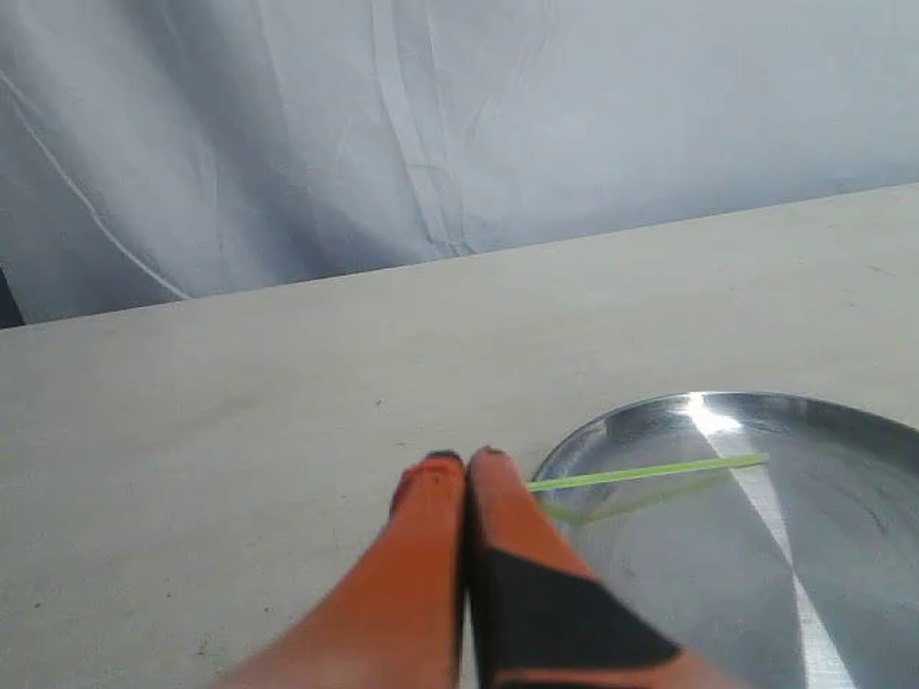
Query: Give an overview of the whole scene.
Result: A pale, slightly marked tabletop fills most of the view, with a whitish-grey fabric sheet hanging behind it. A round silver metal dish sits on the right, partly out of frame. Blurry orange and black gripper fingers reach in from the bottom, with a thin green strip at their tips.
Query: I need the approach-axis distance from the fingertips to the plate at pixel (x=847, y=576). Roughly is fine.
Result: 17 centimetres.
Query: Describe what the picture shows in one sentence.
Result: Orange gripper fingers hold a thin green strip over a shiny round metal dish on a pale table.
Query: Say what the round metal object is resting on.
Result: The round metal object is resting on a light-coloured tabletop.
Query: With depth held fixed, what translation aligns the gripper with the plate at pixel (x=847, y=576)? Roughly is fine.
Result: 18 centimetres to the right / 16 centimetres down.
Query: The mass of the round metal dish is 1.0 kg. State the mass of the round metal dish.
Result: 1.0 kg
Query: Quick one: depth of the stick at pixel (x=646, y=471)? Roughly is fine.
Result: 40 centimetres.
